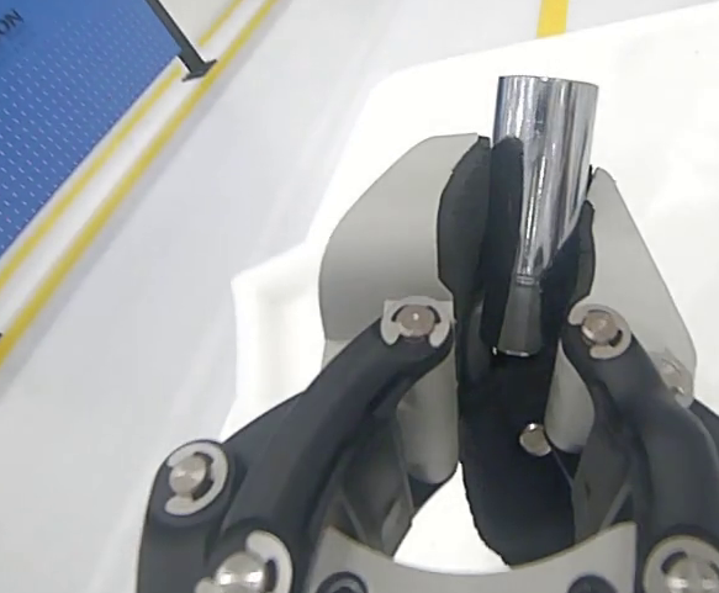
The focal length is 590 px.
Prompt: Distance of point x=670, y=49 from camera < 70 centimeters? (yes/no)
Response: Yes.

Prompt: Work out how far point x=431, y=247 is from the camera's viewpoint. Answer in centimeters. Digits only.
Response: 9.0

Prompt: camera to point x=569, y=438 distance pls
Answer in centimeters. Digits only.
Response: 8.9

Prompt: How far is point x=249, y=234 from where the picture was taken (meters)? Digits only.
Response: 1.803

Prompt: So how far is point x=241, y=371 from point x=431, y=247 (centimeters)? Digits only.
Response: 38.8

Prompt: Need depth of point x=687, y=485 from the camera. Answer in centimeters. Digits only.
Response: 6.7

